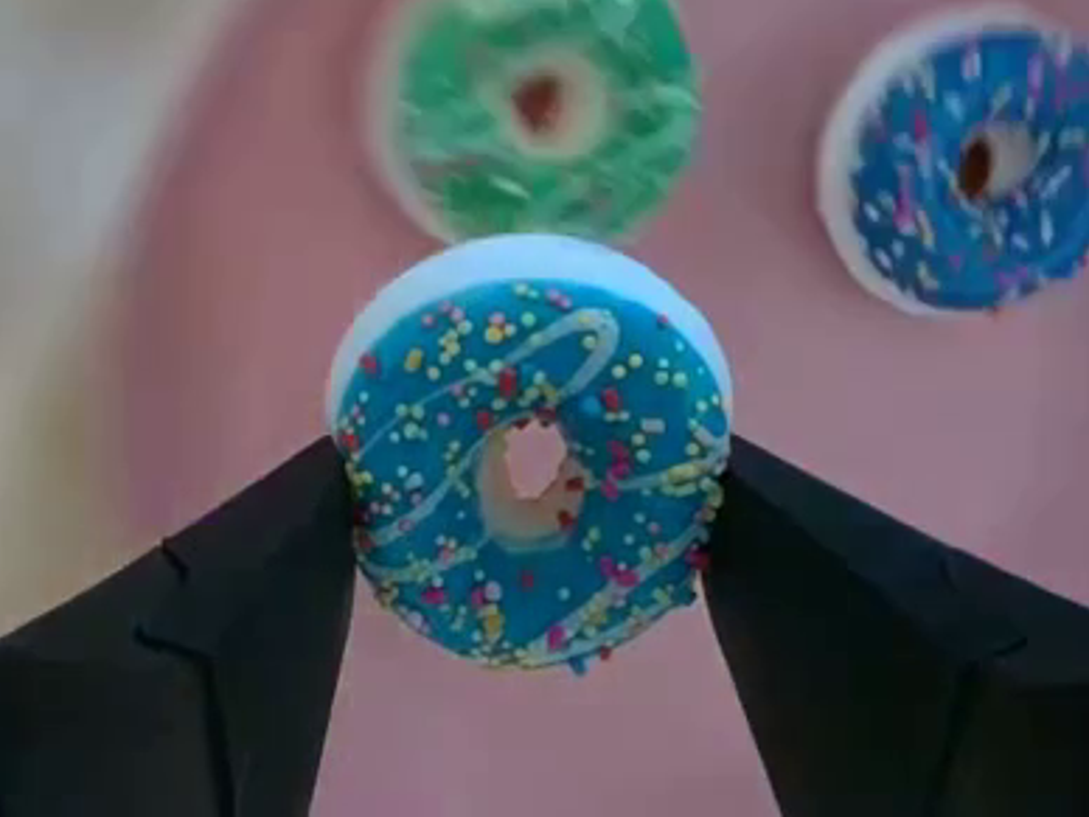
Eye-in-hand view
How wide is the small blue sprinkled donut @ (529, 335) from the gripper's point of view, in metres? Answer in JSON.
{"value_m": 0.040}
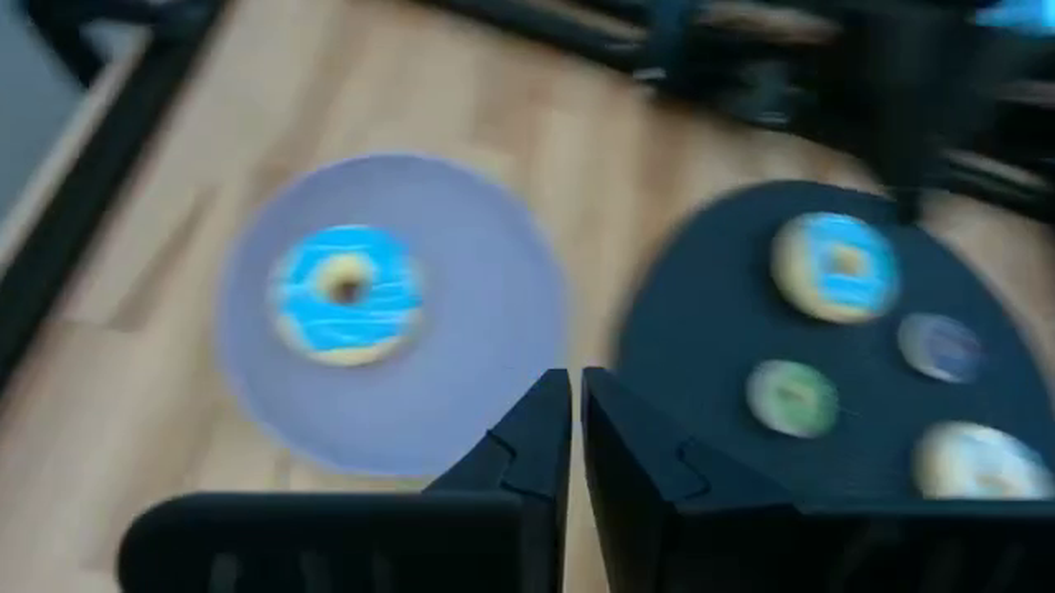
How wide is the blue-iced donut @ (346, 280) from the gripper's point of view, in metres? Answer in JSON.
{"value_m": 0.078}
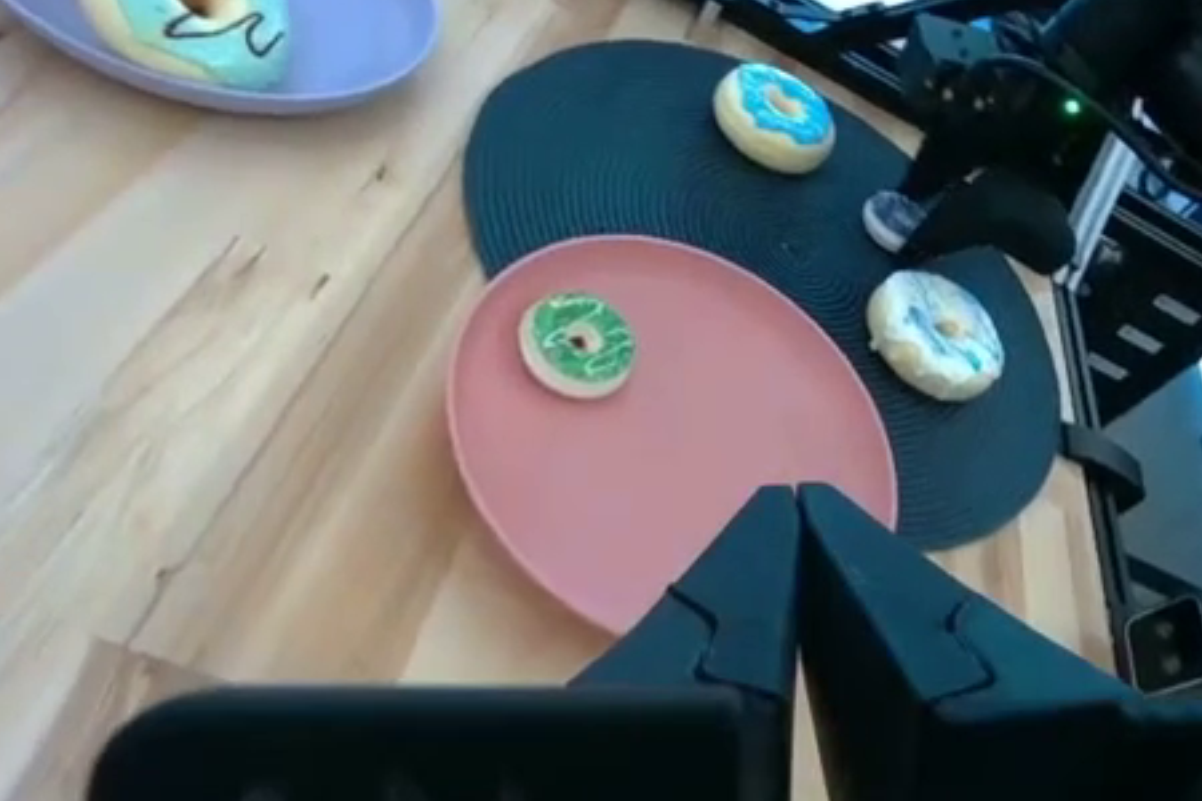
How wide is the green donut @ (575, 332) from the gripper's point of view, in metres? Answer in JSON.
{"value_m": 0.049}
